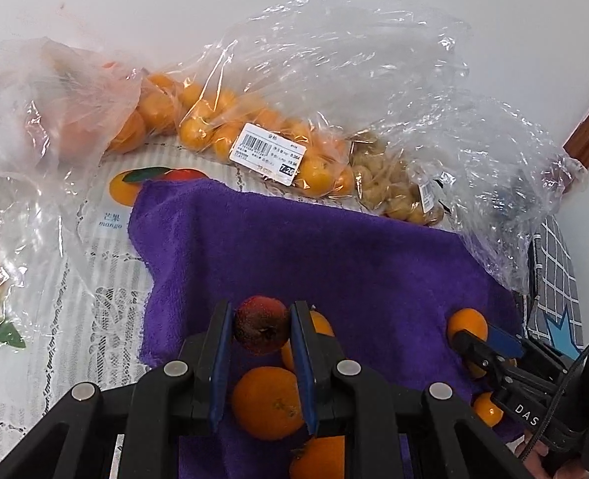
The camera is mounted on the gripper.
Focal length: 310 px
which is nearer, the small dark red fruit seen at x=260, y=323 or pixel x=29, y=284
I'd say the small dark red fruit seen at x=260, y=323.
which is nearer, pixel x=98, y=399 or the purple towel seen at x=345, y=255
I'd say pixel x=98, y=399.
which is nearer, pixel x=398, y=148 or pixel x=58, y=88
I'd say pixel x=58, y=88.
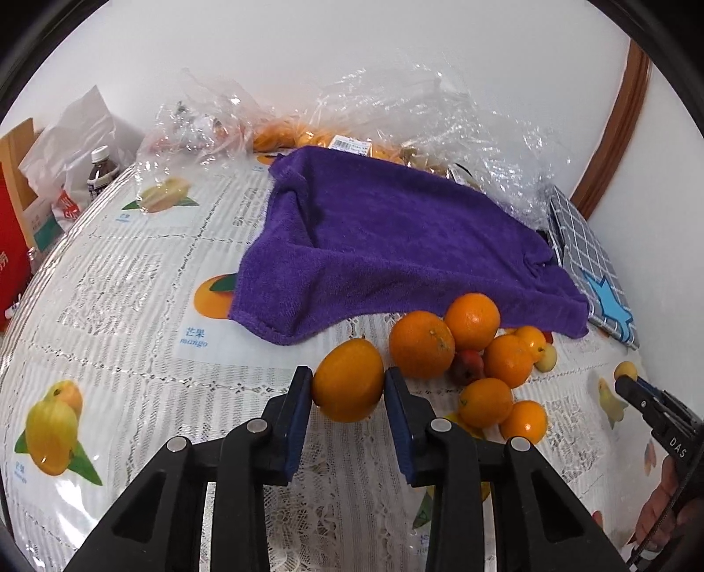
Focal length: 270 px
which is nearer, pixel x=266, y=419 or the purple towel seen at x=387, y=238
I'd say pixel x=266, y=419.
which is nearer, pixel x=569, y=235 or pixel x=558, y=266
I'd say pixel x=558, y=266.
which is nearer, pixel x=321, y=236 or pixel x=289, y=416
I'd say pixel x=289, y=416.
